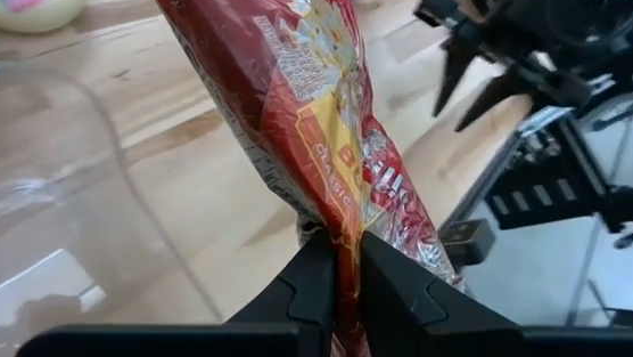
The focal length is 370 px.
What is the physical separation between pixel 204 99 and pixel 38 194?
14.0 cm

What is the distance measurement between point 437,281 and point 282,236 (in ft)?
0.860

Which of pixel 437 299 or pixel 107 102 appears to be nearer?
pixel 437 299

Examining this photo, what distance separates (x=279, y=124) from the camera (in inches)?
3.54

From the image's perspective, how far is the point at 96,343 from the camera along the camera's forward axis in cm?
3.4

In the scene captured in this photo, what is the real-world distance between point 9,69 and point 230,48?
23.4 centimetres

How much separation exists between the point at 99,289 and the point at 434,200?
380 millimetres

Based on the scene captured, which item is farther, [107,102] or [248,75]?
[107,102]

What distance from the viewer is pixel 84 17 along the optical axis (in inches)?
10.52

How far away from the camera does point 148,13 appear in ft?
0.980

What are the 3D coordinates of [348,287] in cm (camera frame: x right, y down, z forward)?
(0.8, 2.6, 8.9)

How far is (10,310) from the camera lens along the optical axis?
0.203 m

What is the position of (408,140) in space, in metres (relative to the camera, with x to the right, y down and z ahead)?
(0.116, -0.047, 0.471)

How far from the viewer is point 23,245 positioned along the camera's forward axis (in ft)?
0.703

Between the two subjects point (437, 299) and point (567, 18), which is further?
point (567, 18)

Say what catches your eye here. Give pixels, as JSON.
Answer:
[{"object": "bag", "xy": [315, 111]}]

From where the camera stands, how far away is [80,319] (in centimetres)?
22.3

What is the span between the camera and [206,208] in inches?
11.38
